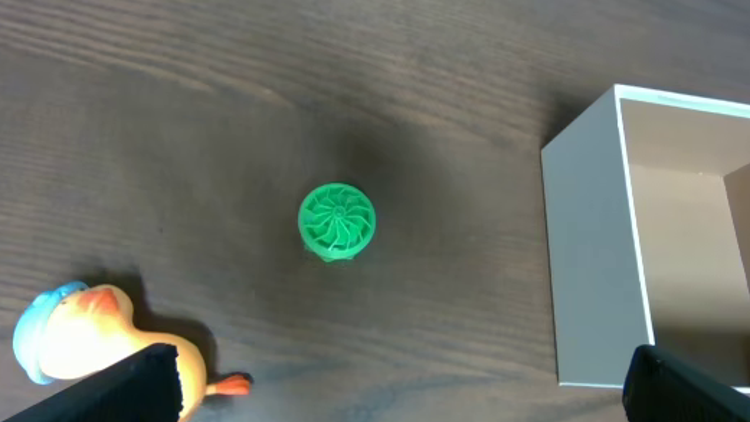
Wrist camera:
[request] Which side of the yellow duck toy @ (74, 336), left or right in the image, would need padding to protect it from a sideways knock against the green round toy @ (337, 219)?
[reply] Right.
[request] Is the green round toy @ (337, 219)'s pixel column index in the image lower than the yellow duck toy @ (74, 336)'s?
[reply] No.
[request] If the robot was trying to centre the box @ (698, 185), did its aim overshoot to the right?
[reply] No.
